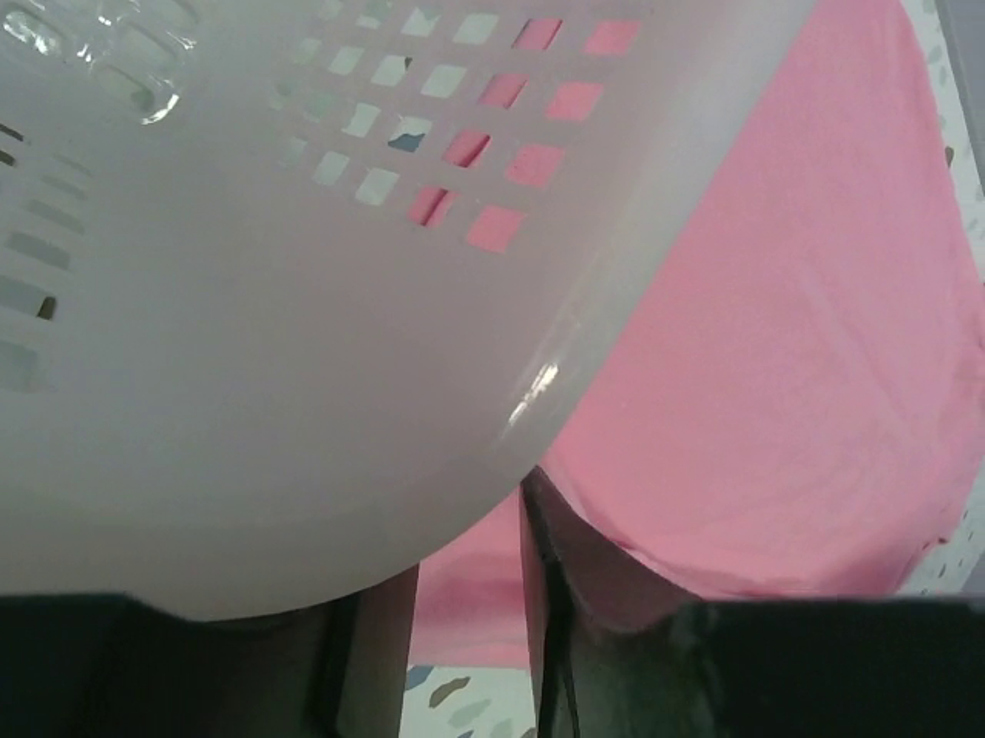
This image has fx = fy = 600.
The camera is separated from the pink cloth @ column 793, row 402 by 0.326 m.
